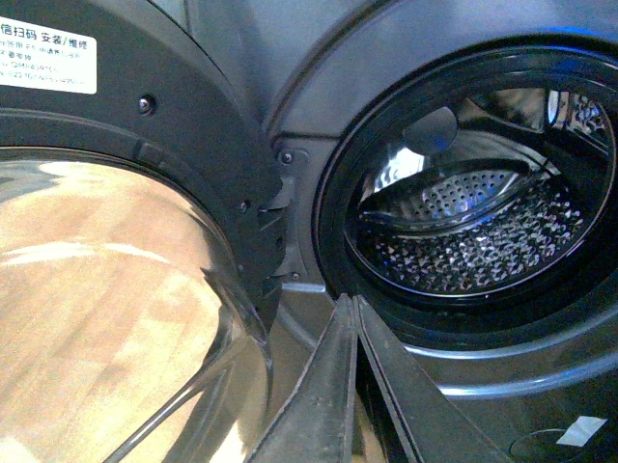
Work out how far pixel column 593, row 36 is from the camera's viewpoint. A rough figure will do. -> Approx. 284 mm
Which one is more distant from the lens: pixel column 508, row 357 or pixel column 371, row 30? -> Pixel column 508, row 357
If I drew a straight line from pixel column 508, row 357 to pixel column 255, row 280, how long would it be? A rough figure will do. -> Approx. 351 mm
How much further from the lens than pixel column 255, row 280 is pixel column 367, row 271? A rough figure will do. -> Approx. 171 mm
Guess how far pixel column 355, row 118 is from the lens. A rough figure will do. -> Approx. 331 mm
Camera-to-pixel column 291, row 114 range? A rough figure will do. -> Approx. 328 mm
